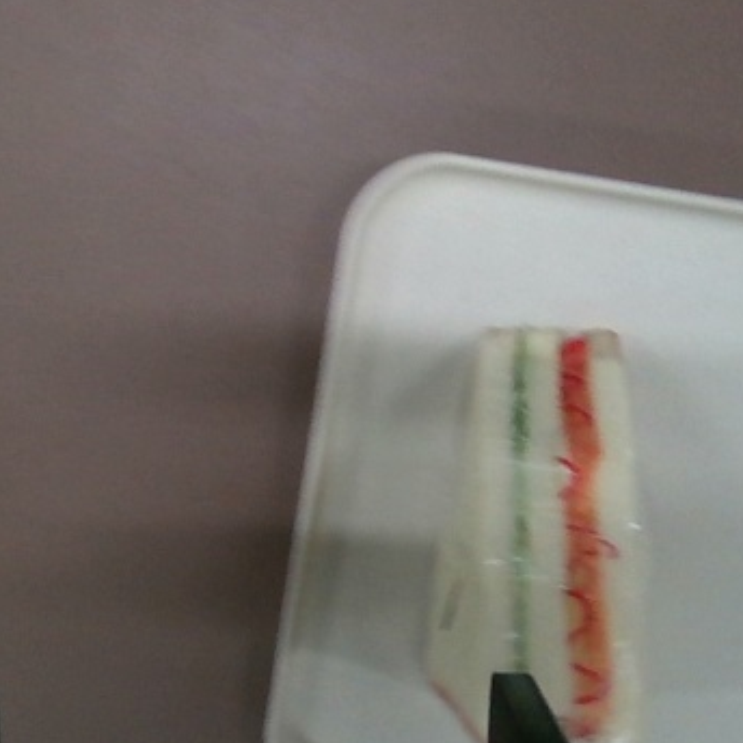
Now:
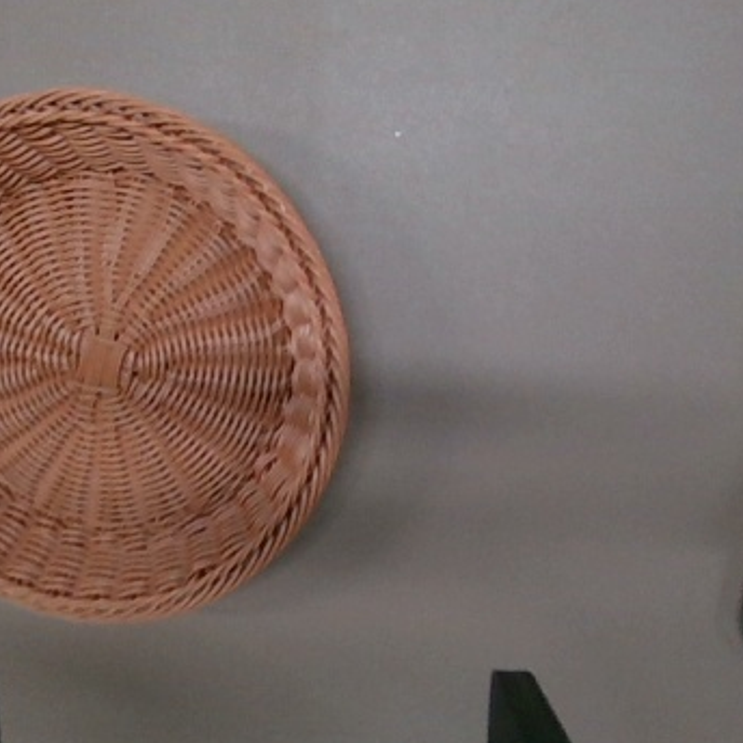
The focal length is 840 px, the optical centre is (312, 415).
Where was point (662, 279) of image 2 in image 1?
[108, 238]
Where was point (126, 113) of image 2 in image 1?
out of view
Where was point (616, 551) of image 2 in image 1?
[90, 633]
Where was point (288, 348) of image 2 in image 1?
out of view
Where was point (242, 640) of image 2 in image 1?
out of view
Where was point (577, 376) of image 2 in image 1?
[4, 381]
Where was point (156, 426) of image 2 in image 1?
out of view
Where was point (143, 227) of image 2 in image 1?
out of view
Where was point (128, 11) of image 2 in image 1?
out of view
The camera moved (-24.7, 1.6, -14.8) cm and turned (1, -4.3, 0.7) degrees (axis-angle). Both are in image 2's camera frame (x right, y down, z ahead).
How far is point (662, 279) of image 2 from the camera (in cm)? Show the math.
In image 1: (108, 238)
Lens distortion: small
Corrected for the turn = (108, 238) rotated by (-1, 4.3, -0.7) degrees = (172, 258)
Shift in x = 172 − 662 = -490 px
Pixels from centre = 172 − 312 = -140 px
Depth = (focal length × move right − pixels from centre × move ahead) ÷ shift = (840 × (-24.7) − (-140) × (-14.8)) ÷ (-490) = (-20748 − 2072) ÷ (-490) = -22820 ÷ (-490) = 46.6 cm
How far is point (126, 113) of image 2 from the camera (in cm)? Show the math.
In image 1: out of view, so can't triangulate
Depth ≈ 42.4 cm
